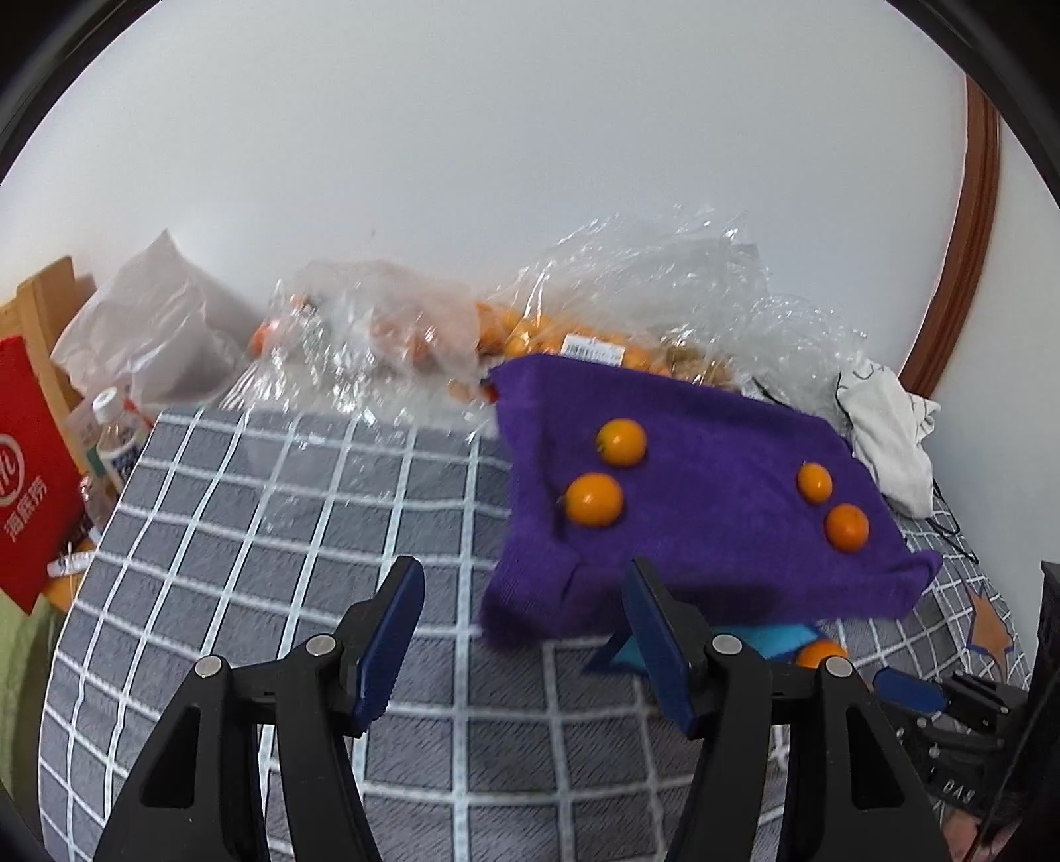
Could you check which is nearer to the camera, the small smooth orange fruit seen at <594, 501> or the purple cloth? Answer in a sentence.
The nearer one is the small smooth orange fruit.

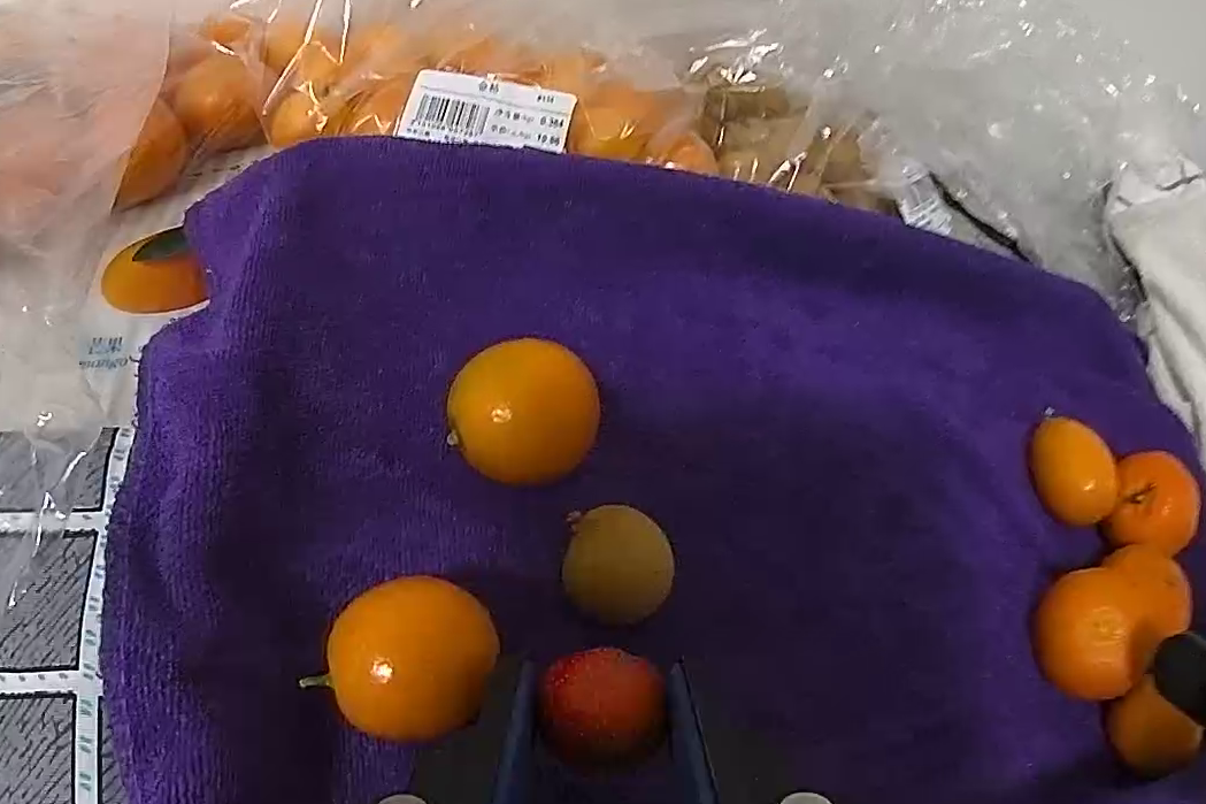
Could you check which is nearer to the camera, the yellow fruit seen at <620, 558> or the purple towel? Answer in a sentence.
The nearer one is the yellow fruit.

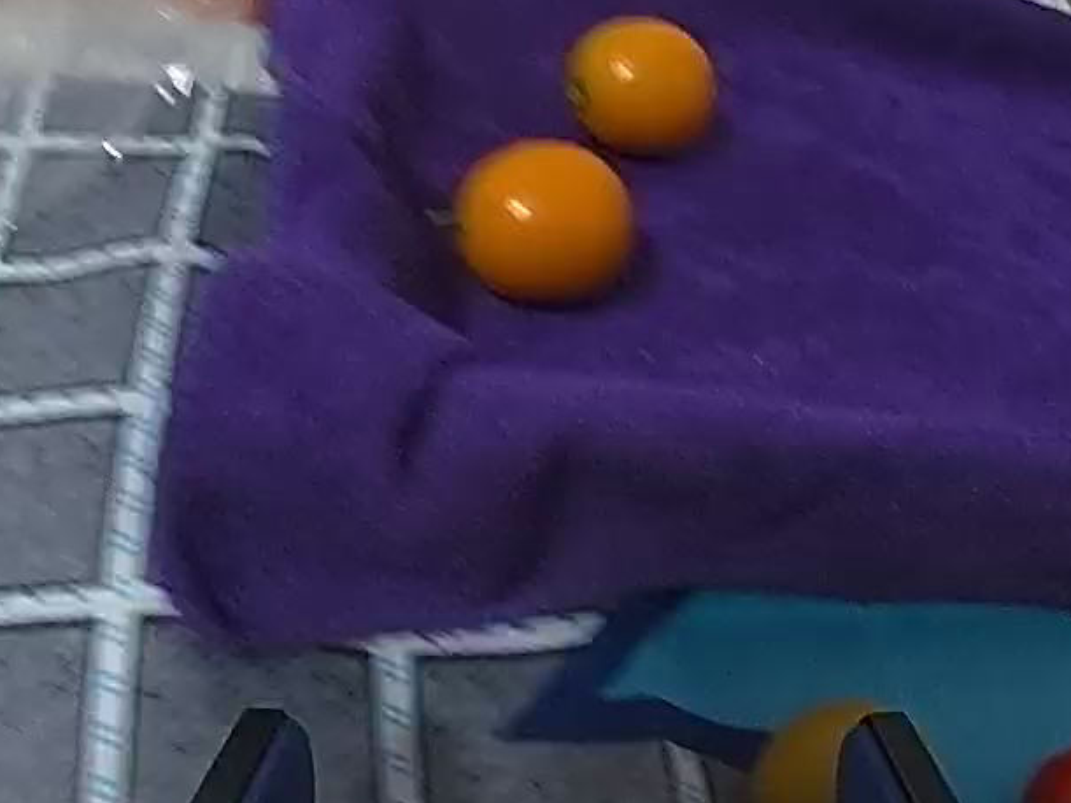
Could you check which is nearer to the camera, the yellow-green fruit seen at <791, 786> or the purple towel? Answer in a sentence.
The nearer one is the yellow-green fruit.

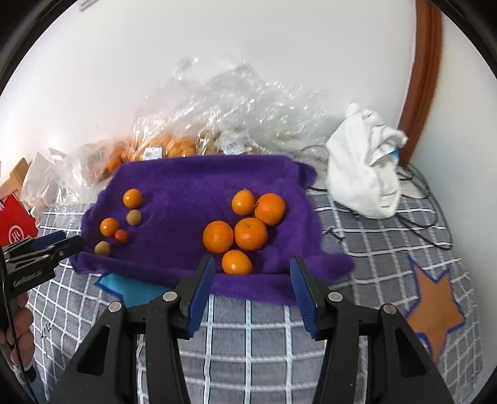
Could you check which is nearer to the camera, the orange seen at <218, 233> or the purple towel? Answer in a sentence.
The nearer one is the orange.

